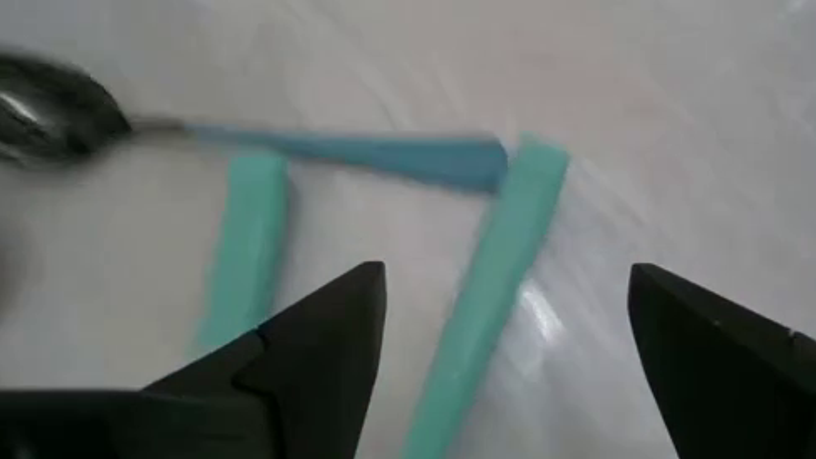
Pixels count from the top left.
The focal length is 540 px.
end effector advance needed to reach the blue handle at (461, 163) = 88 millimeters
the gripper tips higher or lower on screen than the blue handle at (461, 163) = lower
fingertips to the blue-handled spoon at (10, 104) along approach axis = 78 millimeters
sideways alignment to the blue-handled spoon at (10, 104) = left 157 millimeters
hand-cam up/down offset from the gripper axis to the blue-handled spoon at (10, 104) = up 21 millimeters
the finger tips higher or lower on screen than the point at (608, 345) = higher
